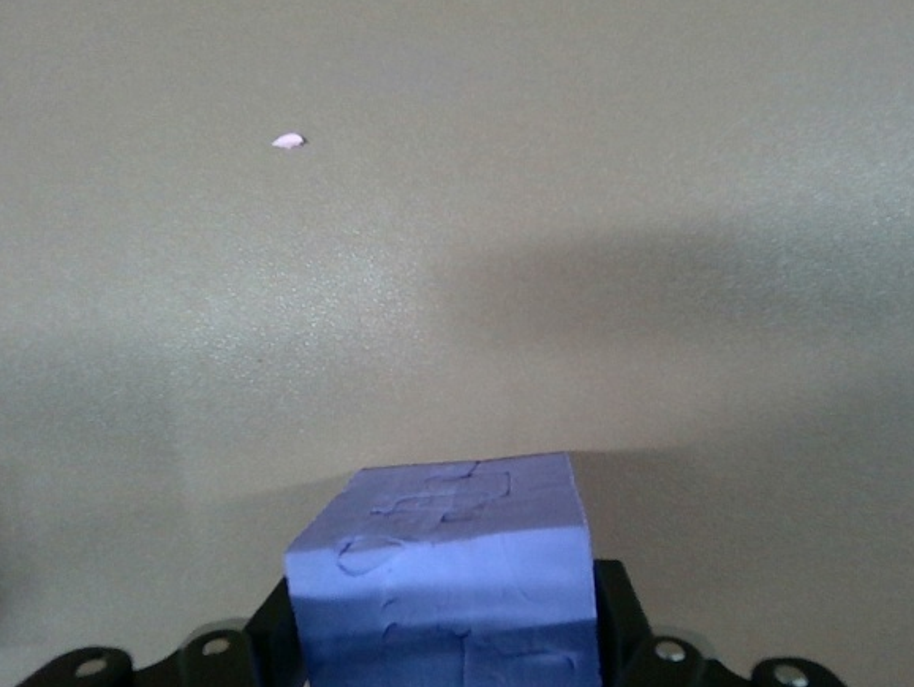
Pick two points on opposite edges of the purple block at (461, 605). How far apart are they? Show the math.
Real size ≈ 6.1 cm
Opposite edges: (297, 619), (593, 595)
Size in the image = √((593 - 297)² + (619 - 595)²) = 297 px
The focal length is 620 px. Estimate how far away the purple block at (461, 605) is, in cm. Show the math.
Distance from the camera = focal length · real size / size in the image = 620 · 6.1 / 297 = 12.7 cm
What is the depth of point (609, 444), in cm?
17.9
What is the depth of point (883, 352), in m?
0.172
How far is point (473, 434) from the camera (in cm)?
18.0
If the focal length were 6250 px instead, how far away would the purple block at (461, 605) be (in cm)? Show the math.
Distance from the camera = focal length · real size / size in the image = 6250 · 6.1 / 297 = 128.4 cm
